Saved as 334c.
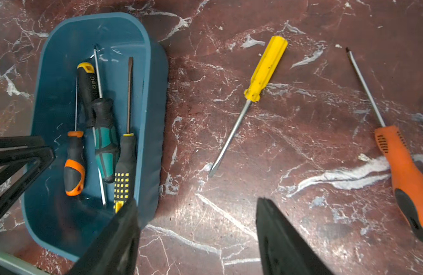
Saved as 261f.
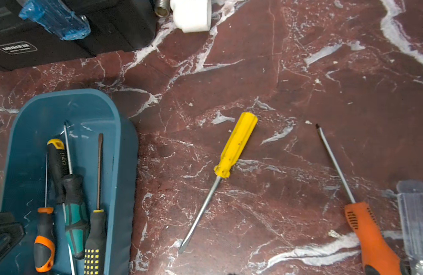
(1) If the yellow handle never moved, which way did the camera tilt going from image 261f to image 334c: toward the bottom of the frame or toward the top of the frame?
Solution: Toward the bottom of the frame.
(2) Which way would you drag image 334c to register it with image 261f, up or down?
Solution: Down.
